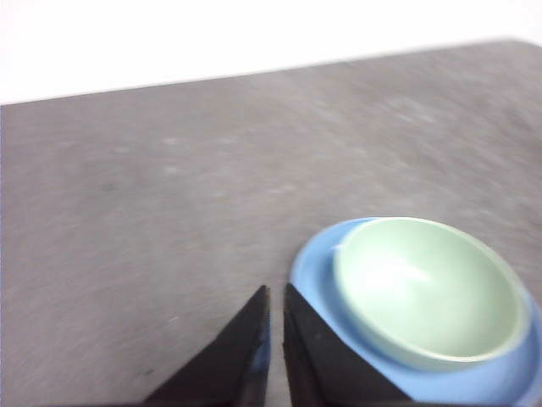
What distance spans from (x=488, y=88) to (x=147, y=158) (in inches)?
25.75

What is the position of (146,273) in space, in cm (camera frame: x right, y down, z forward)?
(-12.3, 6.5, 36.2)

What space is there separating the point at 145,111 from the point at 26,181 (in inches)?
8.59

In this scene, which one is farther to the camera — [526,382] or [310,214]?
[310,214]

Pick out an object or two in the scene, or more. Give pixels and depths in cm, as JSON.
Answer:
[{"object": "plate", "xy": [312, 270], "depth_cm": 35.9}, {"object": "bowl", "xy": [428, 291], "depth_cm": 34.7}]

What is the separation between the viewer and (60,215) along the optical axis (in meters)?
0.421

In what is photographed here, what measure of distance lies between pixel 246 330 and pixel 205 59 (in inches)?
27.05

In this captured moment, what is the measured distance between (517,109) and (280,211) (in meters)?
0.521

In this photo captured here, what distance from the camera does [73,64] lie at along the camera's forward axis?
61.6cm

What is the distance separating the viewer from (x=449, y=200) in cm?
47.2

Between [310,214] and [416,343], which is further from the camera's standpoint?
[310,214]

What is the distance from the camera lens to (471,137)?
0.599 m

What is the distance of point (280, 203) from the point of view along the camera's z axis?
1.488 feet

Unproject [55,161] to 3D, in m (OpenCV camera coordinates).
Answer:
(-0.287, -0.055, 0.500)

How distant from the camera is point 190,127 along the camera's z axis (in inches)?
23.15

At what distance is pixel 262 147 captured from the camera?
0.552 meters

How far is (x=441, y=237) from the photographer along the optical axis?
0.344 metres

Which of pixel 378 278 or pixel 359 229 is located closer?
pixel 359 229
